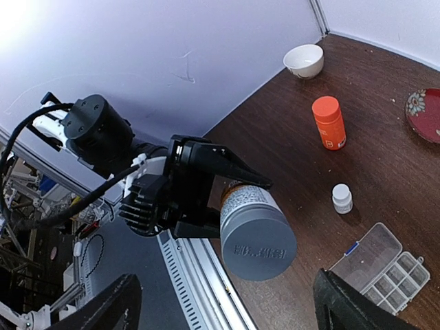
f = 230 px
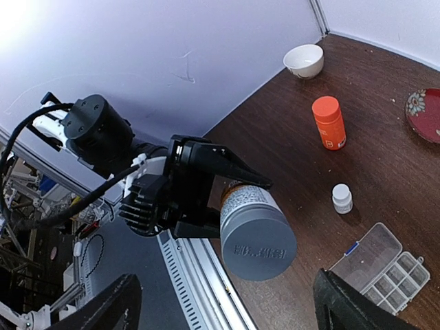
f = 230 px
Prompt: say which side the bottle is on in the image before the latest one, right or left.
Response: Right.

